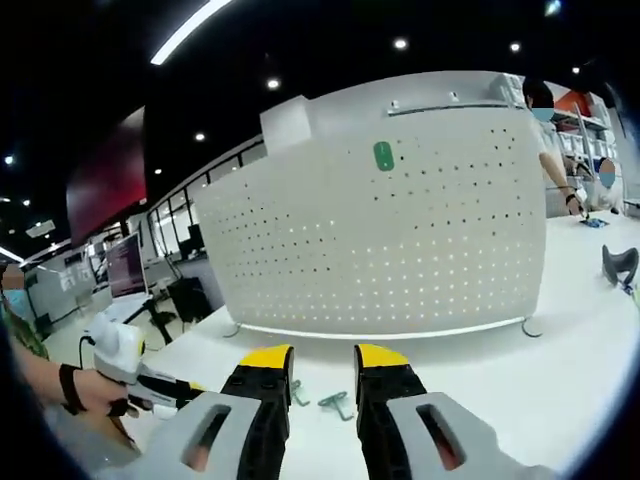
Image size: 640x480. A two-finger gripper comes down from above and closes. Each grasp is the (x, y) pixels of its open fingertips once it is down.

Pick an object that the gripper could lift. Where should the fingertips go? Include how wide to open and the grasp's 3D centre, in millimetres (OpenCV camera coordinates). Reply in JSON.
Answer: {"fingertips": [[314, 407], [353, 397]], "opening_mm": 57, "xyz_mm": [15, 219, 239]}

